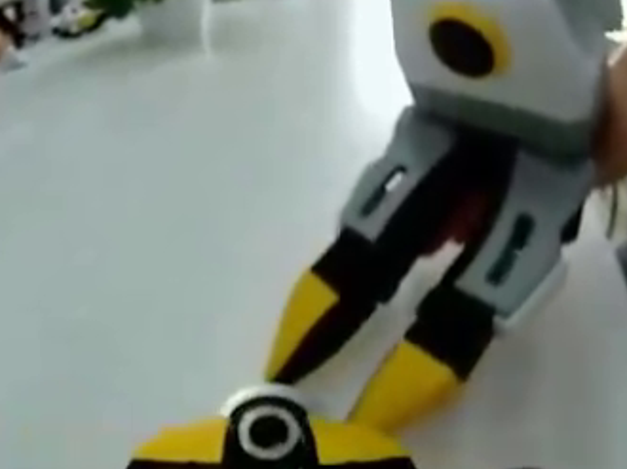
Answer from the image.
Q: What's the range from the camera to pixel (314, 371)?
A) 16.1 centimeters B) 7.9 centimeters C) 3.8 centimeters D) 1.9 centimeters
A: A
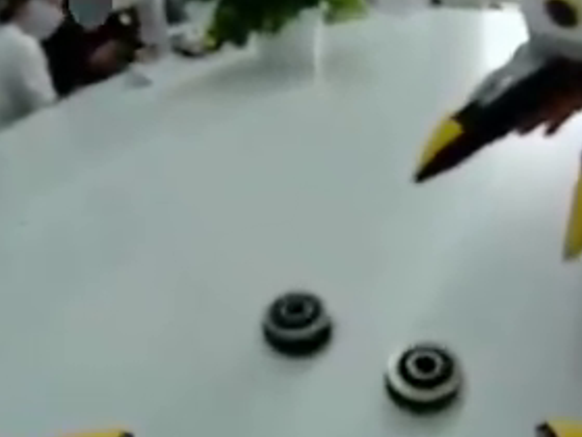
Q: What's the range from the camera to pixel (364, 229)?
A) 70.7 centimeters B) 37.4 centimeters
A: B
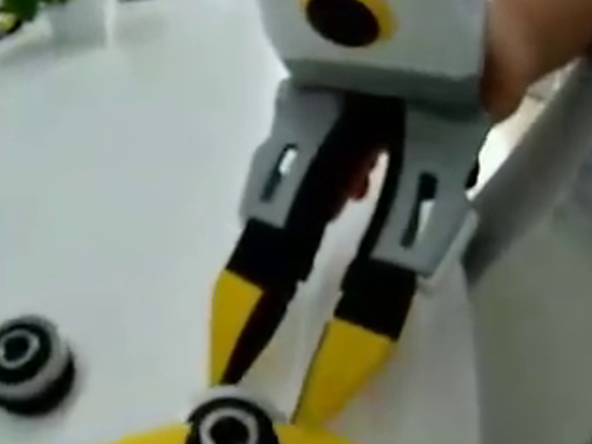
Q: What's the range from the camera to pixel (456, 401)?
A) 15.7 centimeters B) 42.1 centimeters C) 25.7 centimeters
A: A
